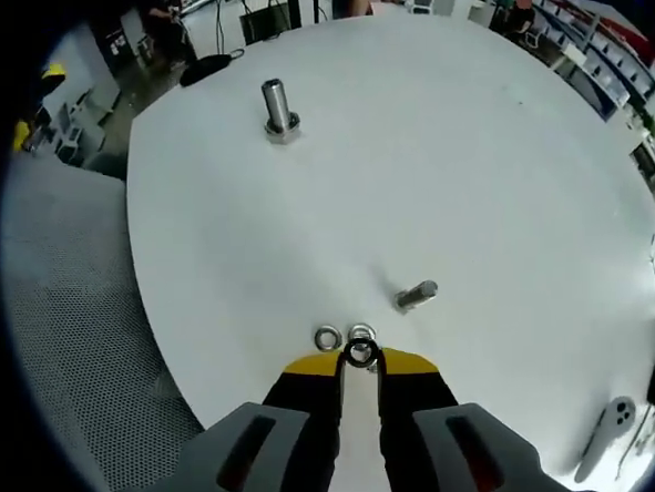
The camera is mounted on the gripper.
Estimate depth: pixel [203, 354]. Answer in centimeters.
It's about 15.5 centimeters away.

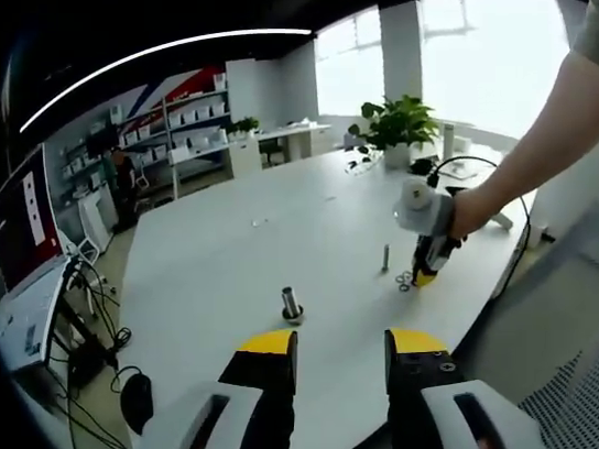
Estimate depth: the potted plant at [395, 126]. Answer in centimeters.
It's about 88.8 centimeters away.

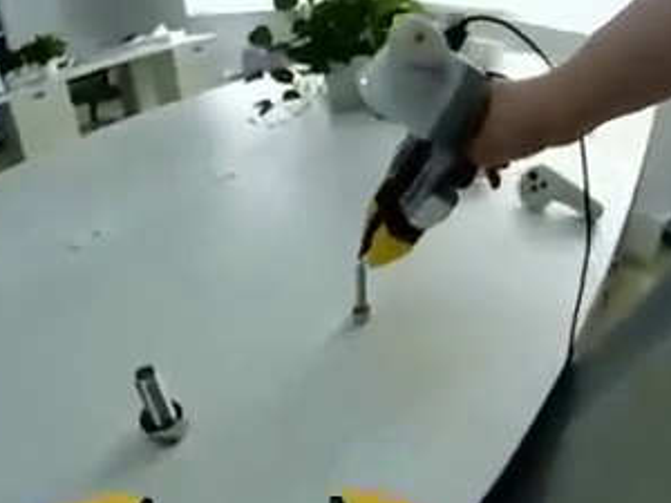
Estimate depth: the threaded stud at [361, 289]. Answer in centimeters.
It's about 43.7 centimeters away.

